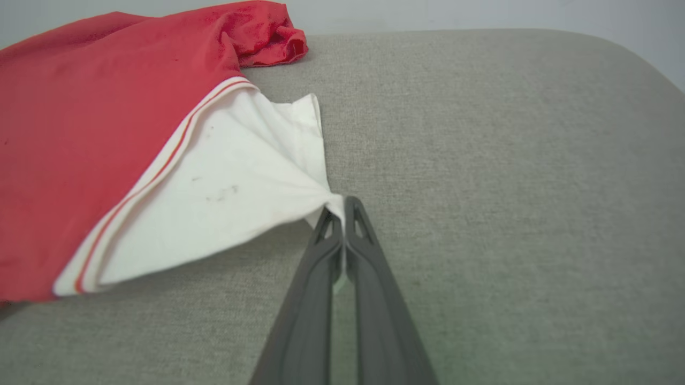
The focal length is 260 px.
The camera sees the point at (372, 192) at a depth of 14.2 cm.
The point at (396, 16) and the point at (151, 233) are 43.8 cm apart.
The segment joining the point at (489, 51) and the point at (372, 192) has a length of 20.0 cm.
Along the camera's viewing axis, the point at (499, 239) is 12.7 cm out.
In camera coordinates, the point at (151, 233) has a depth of 12.9 cm.
